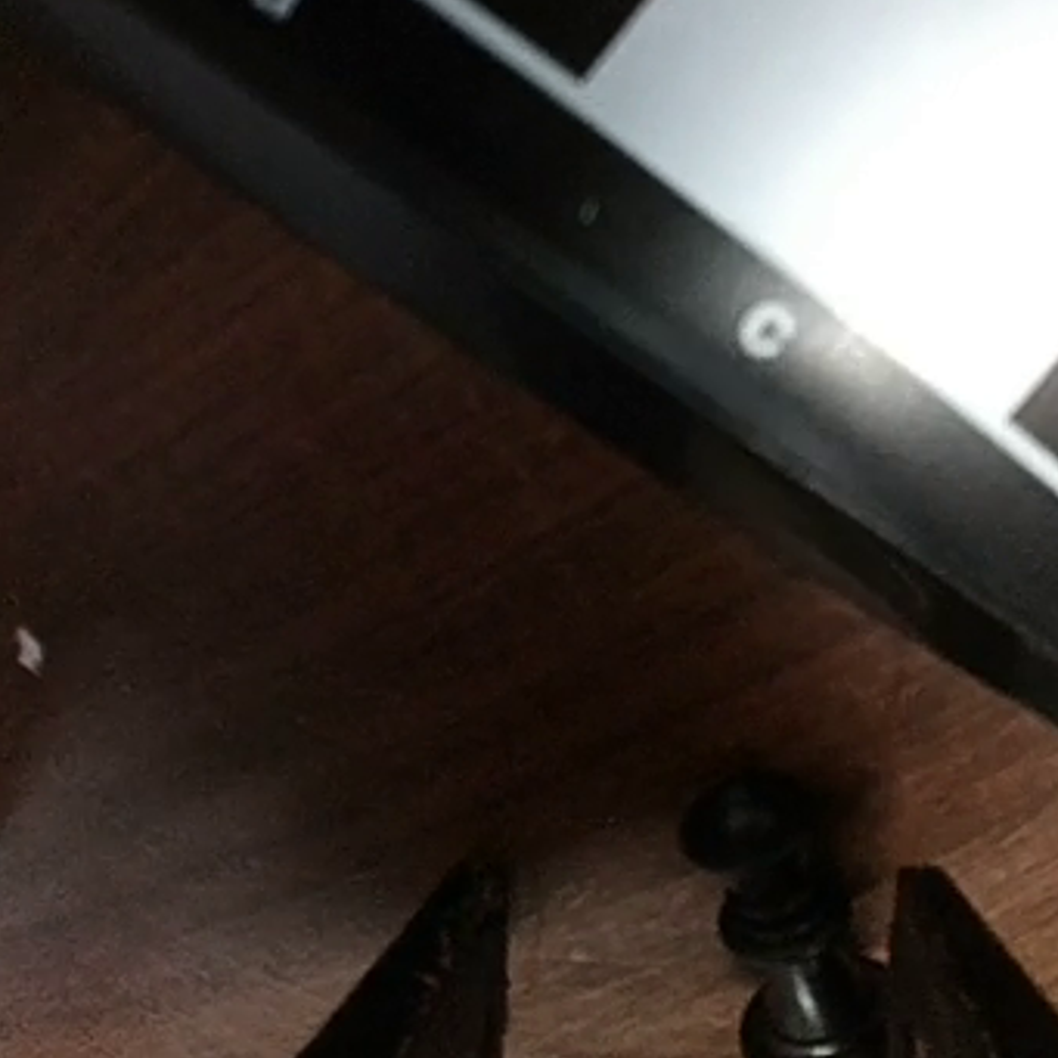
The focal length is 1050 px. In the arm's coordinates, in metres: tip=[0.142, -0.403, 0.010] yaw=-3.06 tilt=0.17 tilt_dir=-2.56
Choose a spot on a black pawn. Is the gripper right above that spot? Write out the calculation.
Black pawn: at (817, 1034)
Where the gripper would land: (699, 917)
Gap right in the image ≈ 0.010 m
Gap up in the image ≈ -0.007 m
Image right, in the arm's axes = (cos(yaw), sin(yaw)) = (cos(-3.06), sin(-3.06)) = (-0.997, -0.082)
Image up, in the arm's axes = (-sin(yaw), cos(yaw)) = (0.082, -0.997)
Move = gap right × image right + gap up × image up = 0.010 × (-0.997, -0.082) + (-0.007) × (0.082, -0.997) = (-0.011, 0.006) m
Target = tip + move = (0.142, -0.403) + (-0.011, 0.006) = (0.131, -0.397) m
Distance to move = √((-0.011)² + 0.006²) = 0.013 m
Lined up (within 0.02 m)? 0.013 < 0.02, so yes
